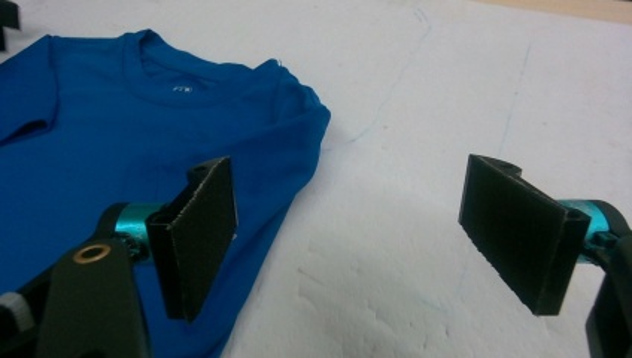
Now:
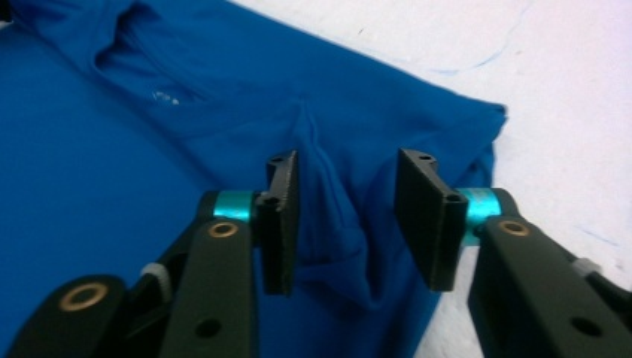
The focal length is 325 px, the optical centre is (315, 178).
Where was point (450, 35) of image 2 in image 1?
hidden
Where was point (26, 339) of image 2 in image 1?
on the gripper
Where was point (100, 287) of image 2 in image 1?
on the gripper
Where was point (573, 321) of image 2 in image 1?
on the gripper
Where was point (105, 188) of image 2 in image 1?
out of view
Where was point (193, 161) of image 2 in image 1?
hidden
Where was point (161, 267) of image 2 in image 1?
on the gripper
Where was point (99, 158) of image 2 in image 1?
out of view
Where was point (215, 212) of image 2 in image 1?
on the gripper
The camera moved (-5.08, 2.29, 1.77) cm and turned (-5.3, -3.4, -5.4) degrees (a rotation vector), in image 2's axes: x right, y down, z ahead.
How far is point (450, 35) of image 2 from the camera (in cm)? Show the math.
Same point in image 1: hidden, so can't triangulate
Depth ≈ 18.2 cm
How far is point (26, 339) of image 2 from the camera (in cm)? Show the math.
Same point in image 1: it moves with the camera, so can't triangulate
Depth ≈ 4.6 cm
